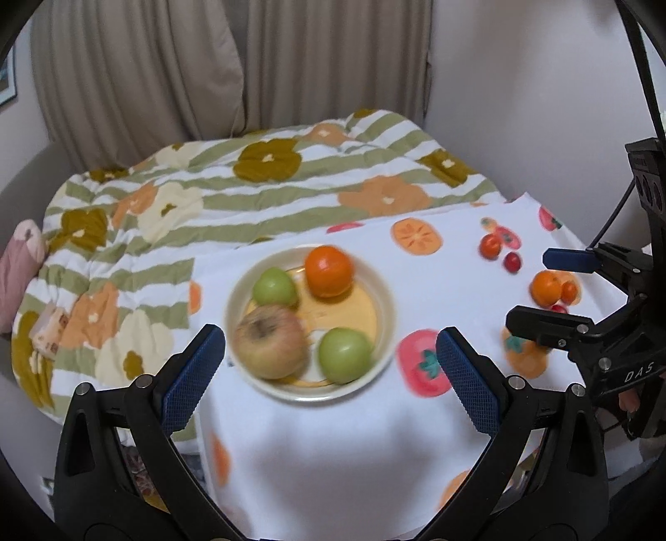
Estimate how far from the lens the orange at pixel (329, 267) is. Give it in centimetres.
29.1 cm
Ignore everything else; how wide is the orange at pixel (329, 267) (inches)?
2.2 in
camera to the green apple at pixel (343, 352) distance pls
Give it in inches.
8.8 in
